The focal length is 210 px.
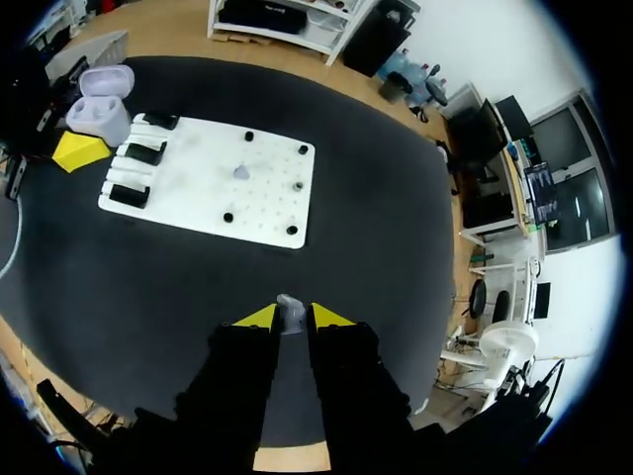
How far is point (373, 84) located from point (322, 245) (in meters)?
2.077

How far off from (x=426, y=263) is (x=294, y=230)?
0.279 meters

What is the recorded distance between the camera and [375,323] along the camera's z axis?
29.6 centimetres

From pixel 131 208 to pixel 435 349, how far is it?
0.609 m

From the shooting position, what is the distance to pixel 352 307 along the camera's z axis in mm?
287

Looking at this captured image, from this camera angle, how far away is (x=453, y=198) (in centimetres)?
174.9

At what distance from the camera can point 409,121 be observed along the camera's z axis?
5.481 feet

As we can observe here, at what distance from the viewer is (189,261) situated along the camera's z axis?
224 millimetres

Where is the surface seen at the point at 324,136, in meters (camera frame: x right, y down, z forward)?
(0.037, -0.158, 0.323)

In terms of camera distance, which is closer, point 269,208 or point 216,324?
point 216,324

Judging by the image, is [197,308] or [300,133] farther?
[300,133]

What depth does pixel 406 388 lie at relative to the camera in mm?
300

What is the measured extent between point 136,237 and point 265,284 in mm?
180

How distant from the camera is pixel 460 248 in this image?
5.477ft

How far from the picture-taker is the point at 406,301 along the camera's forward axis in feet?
1.067

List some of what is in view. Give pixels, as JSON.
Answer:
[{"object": "earbud", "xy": [288, 306]}]

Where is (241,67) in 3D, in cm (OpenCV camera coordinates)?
(-11.6, -31.2, 29.7)

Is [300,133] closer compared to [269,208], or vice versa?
[269,208]
